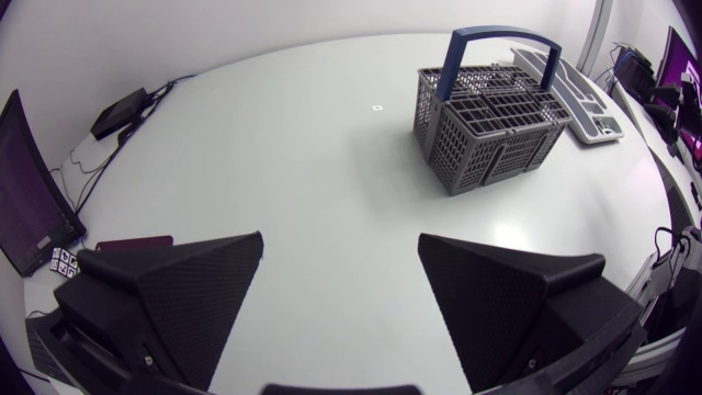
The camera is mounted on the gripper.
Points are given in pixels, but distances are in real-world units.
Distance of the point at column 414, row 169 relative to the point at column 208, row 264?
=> roughly 334 millimetres
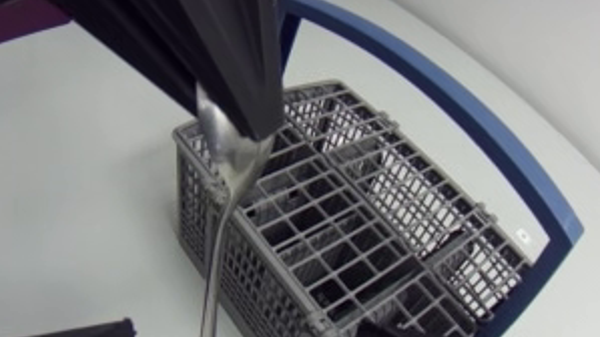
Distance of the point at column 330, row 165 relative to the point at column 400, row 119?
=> roughly 291 millimetres
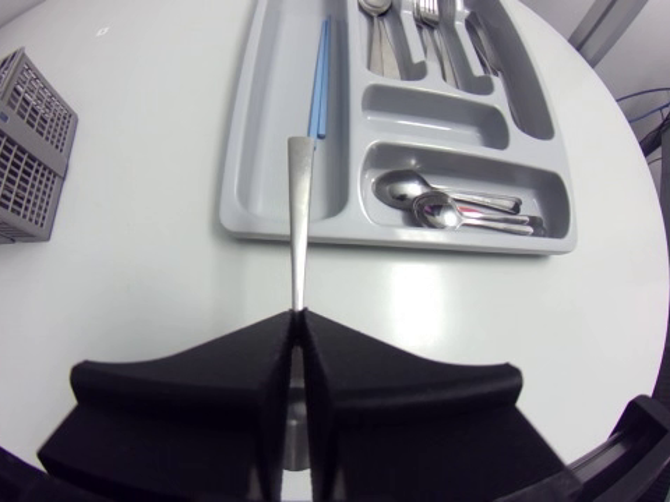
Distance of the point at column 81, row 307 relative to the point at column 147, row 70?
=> roughly 251 millimetres
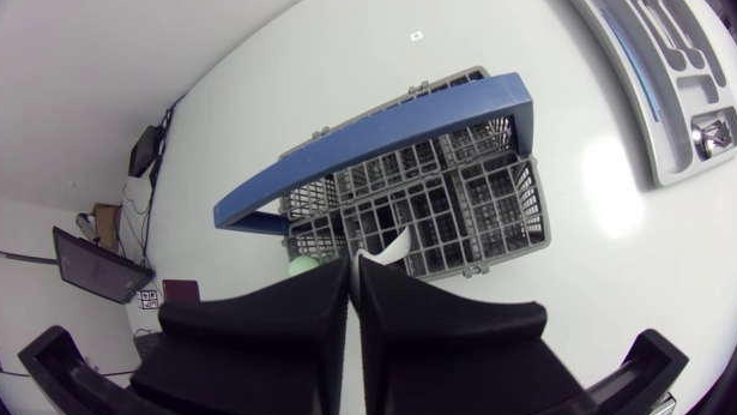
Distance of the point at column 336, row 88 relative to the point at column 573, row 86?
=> roughly 346 millimetres
